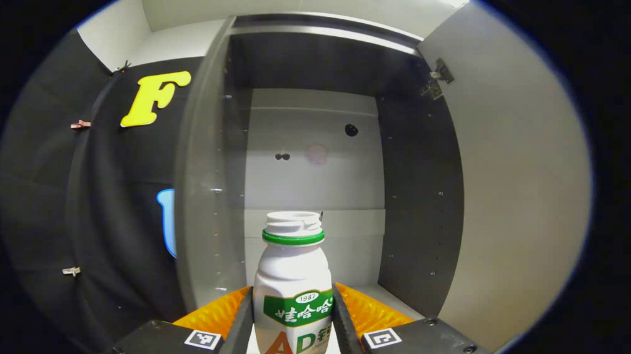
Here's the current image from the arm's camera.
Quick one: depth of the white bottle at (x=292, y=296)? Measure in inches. 4 in.
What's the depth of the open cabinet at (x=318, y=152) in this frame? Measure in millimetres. 501 mm.
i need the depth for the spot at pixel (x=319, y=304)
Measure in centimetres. 9 cm.
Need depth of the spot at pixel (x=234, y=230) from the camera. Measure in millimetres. 342 mm.
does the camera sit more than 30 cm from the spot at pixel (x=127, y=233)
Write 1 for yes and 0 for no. 1
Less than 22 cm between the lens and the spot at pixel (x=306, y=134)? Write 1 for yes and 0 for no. 0
